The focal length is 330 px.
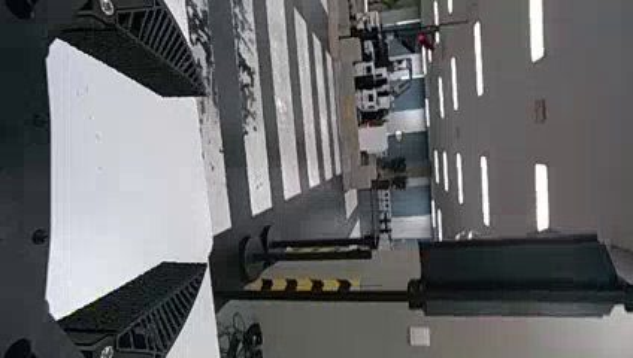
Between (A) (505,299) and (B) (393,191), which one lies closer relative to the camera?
(A) (505,299)

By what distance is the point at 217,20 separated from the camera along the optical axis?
6.994 ft

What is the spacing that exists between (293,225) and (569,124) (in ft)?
9.224

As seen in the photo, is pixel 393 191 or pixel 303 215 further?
pixel 393 191

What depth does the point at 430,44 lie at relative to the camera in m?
5.983

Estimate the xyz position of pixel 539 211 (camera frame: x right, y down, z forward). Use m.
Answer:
(2.512, 0.386, 3.706)

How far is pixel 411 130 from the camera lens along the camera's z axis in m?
13.901

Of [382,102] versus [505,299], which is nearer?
[505,299]

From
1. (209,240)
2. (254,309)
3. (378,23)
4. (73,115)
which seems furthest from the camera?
(378,23)

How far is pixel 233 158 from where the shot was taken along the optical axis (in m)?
2.236

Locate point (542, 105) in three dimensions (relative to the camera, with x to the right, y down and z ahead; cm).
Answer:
(239.1, -78.5, 347.7)

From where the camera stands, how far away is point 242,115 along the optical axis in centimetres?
241.4

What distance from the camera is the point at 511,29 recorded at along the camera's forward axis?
13.872 feet

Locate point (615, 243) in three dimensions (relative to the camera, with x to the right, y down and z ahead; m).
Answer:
(2.254, 0.509, 2.465)

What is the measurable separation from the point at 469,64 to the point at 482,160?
2012 millimetres

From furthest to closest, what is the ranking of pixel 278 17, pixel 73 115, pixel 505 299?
pixel 278 17
pixel 505 299
pixel 73 115

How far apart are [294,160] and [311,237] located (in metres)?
1.081

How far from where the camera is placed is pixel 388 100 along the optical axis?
975.6 cm

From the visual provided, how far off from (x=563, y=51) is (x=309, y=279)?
312.4 cm

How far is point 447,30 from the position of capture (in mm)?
8545

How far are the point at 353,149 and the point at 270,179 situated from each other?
15.376 feet

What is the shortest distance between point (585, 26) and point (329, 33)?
14.010ft

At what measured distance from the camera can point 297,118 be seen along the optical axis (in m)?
3.791
